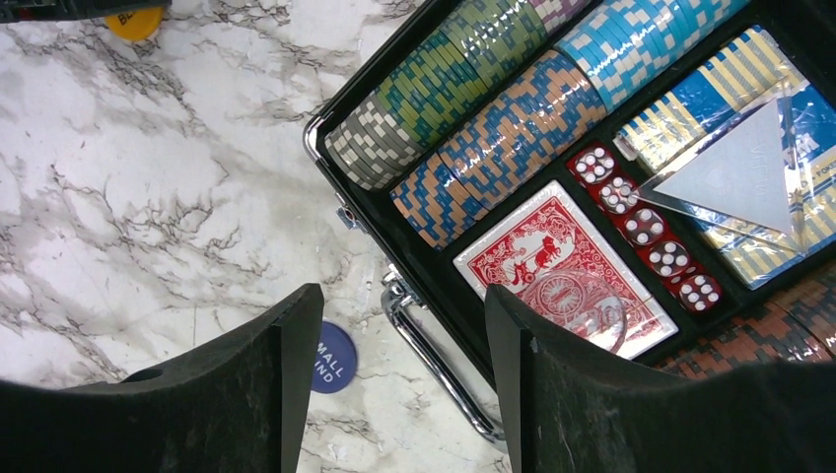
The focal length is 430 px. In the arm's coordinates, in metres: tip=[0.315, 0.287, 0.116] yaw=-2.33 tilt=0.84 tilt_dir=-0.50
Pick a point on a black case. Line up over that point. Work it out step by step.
Black case: at (440, 281)
Going straight down, the gripper lands at: (449, 266)
Offset right in the picture ≈ -0.002 m
Offset up in the picture ≈ -0.006 m
Picture right, in the arm's axes = (cos(yaw), sin(yaw)) = (cos(-2.33), sin(-2.33)) = (-0.688, -0.725)
Picture up, in the arm's axes = (-sin(yaw), cos(yaw)) = (0.725, -0.688)
Move = offset right × picture right + offset up × picture up = -0.002 × (-0.688, -0.725) + (-0.006) × (0.725, -0.688) = (-0.003, 0.006) m
Target = tip + move = (0.315, 0.287) + (-0.003, 0.006) = (0.312, 0.293) m
Length of the move = √((-0.003)² + 0.006²) = 0.007 m
Already lined up (within 0.02 m)? 0.007 < 0.02, so yes
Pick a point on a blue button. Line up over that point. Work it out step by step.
Blue button: at (335, 365)
Going straight down, the gripper lands at: (449, 266)
Offset right in the picture ≈ -0.080 m
Offset up in the picture ≈ -0.069 m
Picture right, in the arm's axes = (cos(yaw), sin(yaw)) = (cos(-2.33), sin(-2.33)) = (-0.688, -0.725)
Picture up, in the arm's axes = (-sin(yaw), cos(yaw)) = (0.725, -0.688)
Move = offset right × picture right + offset up × picture up = -0.080 × (-0.688, -0.725) + (-0.069) × (0.725, -0.688) = (0.005, 0.105) m
Target = tip + move = (0.315, 0.287) + (0.005, 0.105) = (0.320, 0.392) m
Length of the move = √(0.005² + 0.105²) = 0.105 m
Already lined up (within 0.02 m)? 0.105 ≥ 0.02, so no
